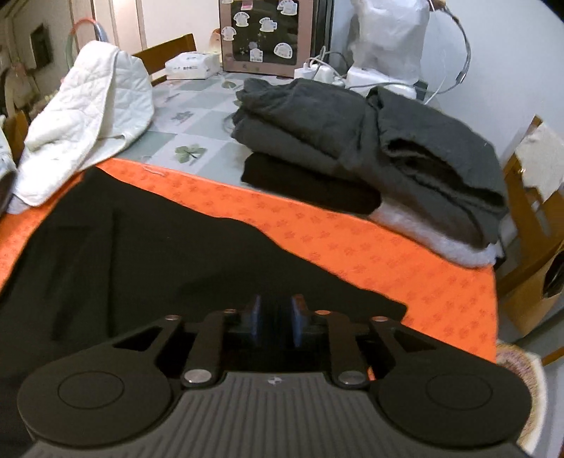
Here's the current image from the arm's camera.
The z-distance from the camera to the black garment seen at (148, 254) is 23.8 centimeters.
The image puts point (294, 290) at a depth of 22.1 centimeters.
The scene depth at point (154, 121) is 45.5 centimeters.
The range from the camera to point (131, 109) is 40.6 centimeters.
Comparing how far point (234, 235) and point (84, 73) are from the camera, the nearer is point (234, 235).
In this image, the depth of point (409, 309) is roughly 21.9 centimeters.
The estimated distance from the black garment seen at (148, 254) to point (84, 73) is 42.8 centimeters.
The camera's distance to point (233, 221) comes out to 25.6 centimeters.
